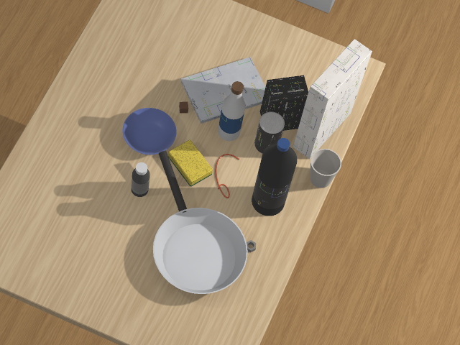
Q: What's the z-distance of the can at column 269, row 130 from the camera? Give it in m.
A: 3.53 meters
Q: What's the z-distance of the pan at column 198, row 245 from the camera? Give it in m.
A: 3.49 meters
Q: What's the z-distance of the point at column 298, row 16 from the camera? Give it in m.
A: 4.93 meters
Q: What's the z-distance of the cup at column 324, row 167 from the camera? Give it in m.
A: 3.62 meters
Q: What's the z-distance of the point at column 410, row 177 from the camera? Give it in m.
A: 4.66 meters
